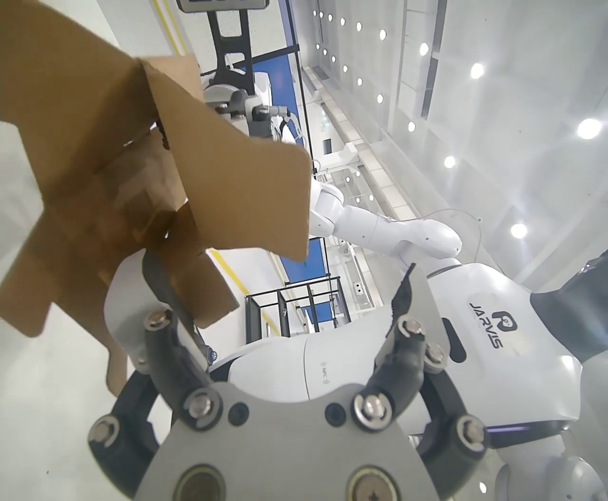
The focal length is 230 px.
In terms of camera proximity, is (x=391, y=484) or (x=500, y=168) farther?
(x=500, y=168)

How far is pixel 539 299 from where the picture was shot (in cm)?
35.8

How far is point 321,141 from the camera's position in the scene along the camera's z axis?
6116 mm

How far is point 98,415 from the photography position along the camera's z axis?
8.77 inches

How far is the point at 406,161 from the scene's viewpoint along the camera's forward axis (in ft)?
16.388

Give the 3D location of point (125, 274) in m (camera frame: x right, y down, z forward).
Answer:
(-0.068, 0.008, 0.091)

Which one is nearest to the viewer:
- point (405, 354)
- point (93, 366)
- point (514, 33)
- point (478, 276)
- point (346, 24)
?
point (405, 354)

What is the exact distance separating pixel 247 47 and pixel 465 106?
185.79 inches

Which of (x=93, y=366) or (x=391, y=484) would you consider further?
(x=93, y=366)

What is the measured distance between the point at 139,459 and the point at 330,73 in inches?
319.88

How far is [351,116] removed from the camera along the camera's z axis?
614.0 cm

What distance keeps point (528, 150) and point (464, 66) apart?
1597 millimetres

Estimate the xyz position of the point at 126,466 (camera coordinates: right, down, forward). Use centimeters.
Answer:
(-4.4, 5.7, 5.5)

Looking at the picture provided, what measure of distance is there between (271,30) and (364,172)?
14.629 ft

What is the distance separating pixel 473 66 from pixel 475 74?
122 millimetres

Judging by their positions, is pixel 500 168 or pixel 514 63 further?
pixel 500 168

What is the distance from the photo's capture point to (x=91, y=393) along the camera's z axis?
0.734ft

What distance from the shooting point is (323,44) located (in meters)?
5.759

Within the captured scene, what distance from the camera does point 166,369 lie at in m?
0.064

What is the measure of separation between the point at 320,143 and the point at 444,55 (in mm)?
3237

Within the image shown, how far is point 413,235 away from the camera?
516mm

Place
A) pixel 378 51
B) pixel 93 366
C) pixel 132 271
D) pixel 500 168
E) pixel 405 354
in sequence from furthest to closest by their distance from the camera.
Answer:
pixel 378 51 > pixel 500 168 > pixel 93 366 > pixel 132 271 > pixel 405 354

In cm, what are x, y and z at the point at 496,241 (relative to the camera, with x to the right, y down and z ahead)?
(347.8, -22.8, 366.6)
